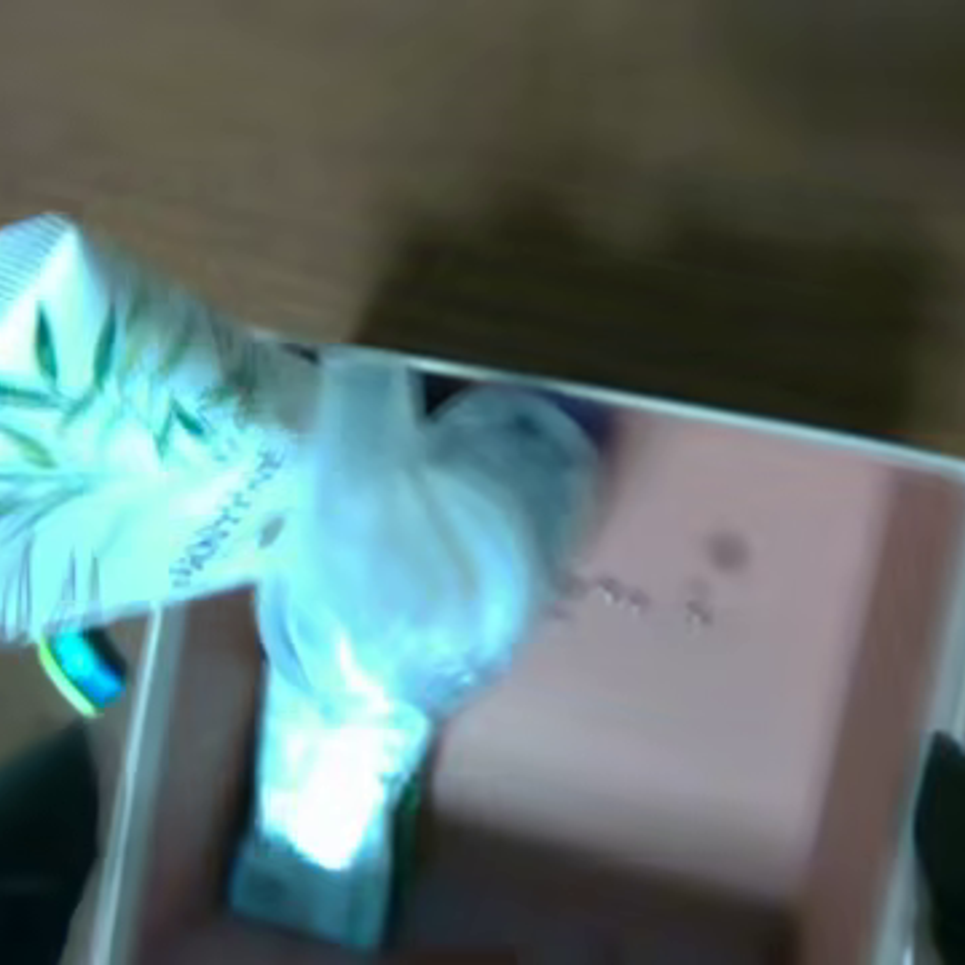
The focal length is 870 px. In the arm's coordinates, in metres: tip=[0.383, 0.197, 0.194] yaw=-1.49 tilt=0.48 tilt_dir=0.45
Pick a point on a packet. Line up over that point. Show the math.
Packet: pixel (49, 494)
Going straight down, the gripper lands at: (617, 591)
Gap right in the image: about -0.067 m
Gap up in the image: about 0.032 m
Image right, in the arm's axes = (cos(yaw), sin(yaw)) = (cos(-1.49), sin(-1.49)) = (0.081, -0.997)
Image up, in the arm's axes = (-sin(yaw), cos(yaw)) = (0.997, 0.081)
Move = gap right * image right + gap up * image up = -0.067 * (0.081, -0.997) + 0.032 * (0.997, 0.081) = (0.026, 0.069) m
Goal = tip + move = (0.383, 0.197) + (0.026, 0.069) = (0.409, 0.266) m
Length of the move = sqrt(0.026^2 + 0.069^2) = 0.074 m
Lined up before moving (within 0.02 m)? 0.074 >= 0.02, so no
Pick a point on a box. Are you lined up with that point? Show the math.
Box: pixel (663, 821)
Going straight down, the gripper lands at: (617, 591)
Gap right in the image: about 0.016 m
Gap up in the image: about -0.077 m
Image right, in the arm's axes = (cos(yaw), sin(yaw)) = (cos(-1.49), sin(-1.49)) = (0.081, -0.997)
Image up, in the arm's axes = (-sin(yaw), cos(yaw)) = (0.997, 0.081)
Move = gap right * image right + gap up * image up = 0.016 * (0.081, -0.997) + (-0.077) * (0.997, 0.081) = (-0.075, -0.022) m
Goal = tip + move = (0.383, 0.197) + (-0.075, -0.022) = (0.308, 0.175) m
Length of the move = sqrt((-0.075)^2 + (-0.022)^2) = 0.078 m
Lined up (within 0.02 m)? 0.078 >= 0.02, so no
